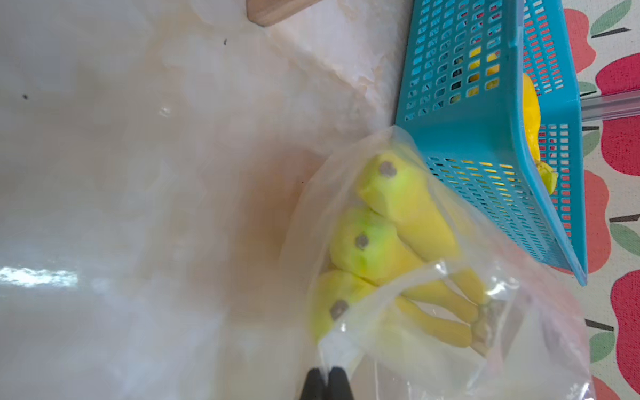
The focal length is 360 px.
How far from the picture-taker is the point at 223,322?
0.17 meters

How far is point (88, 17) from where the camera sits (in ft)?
0.43

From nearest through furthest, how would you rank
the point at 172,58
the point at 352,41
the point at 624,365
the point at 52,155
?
the point at 52,155, the point at 172,58, the point at 352,41, the point at 624,365

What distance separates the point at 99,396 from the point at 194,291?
4.6 cm

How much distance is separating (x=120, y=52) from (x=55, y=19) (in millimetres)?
22

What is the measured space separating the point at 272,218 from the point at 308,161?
4.4cm

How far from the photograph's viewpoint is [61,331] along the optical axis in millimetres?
124

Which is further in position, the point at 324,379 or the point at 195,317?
the point at 195,317

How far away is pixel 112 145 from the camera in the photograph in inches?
5.39

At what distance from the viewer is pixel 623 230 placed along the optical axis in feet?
2.04

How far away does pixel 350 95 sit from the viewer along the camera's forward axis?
256mm

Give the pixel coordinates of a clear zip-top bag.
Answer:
(514, 394)

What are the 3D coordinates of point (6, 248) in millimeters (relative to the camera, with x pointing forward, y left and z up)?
(114, 97, -14)

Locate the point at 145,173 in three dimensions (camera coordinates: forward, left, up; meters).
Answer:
(0.146, 0.071, 0.010)

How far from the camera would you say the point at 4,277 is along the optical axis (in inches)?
4.47

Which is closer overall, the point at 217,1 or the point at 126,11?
the point at 126,11

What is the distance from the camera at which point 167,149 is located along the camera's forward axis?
15.3cm
